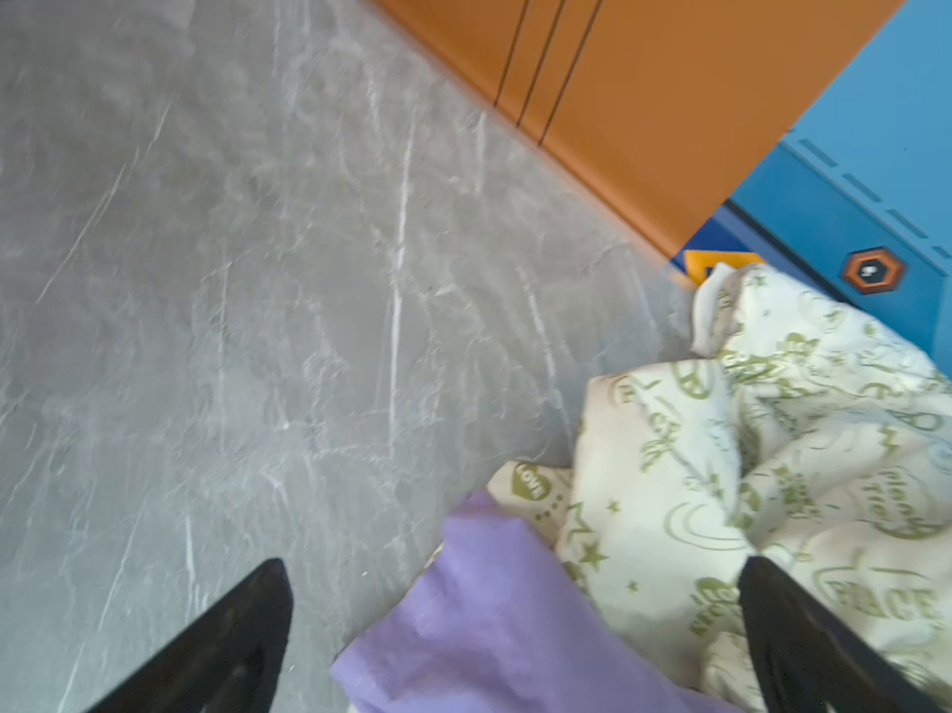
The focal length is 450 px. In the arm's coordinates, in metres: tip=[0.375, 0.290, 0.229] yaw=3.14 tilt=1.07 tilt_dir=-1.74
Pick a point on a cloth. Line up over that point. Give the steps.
Cloth: pixel (492, 655)
Going straight down, the gripper lands at: (408, 615)
Error right in the image ≈ 0.044 m
Error up in the image ≈ -0.018 m
Image right, in the arm's axes = (cos(yaw), sin(yaw)) = (cos(3.14), sin(3.14)) = (-1.000, 0.002)
Image up, in the arm's axes = (-sin(yaw), cos(yaw)) = (-0.002, -1.000)
Move = error right * image right + error up * image up = 0.044 * (-1.000, 0.002) + (-0.018) * (-0.002, -1.000) = (-0.044, 0.018) m
Target = tip + move = (0.375, 0.290) + (-0.044, 0.018) = (0.331, 0.308) m
Distance to move = sqrt((-0.044)^2 + 0.018^2) = 0.048 m
Lined up already (within 0.02 m)? 0.048 >= 0.02, so no
